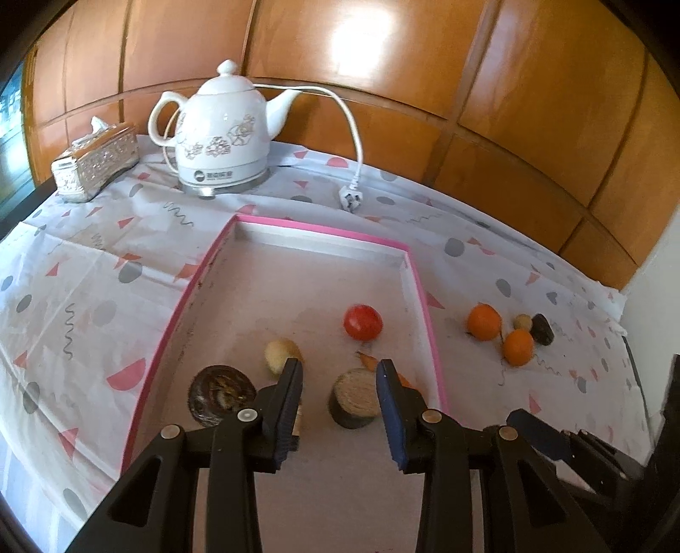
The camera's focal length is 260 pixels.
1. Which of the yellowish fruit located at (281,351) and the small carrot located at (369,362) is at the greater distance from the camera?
small carrot
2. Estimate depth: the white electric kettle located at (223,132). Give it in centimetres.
26.1
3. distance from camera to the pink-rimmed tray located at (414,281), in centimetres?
23.6
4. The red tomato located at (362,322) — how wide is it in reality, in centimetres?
3.1
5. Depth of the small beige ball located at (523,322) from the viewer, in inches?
10.5
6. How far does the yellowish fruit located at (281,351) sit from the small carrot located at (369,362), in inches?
2.7
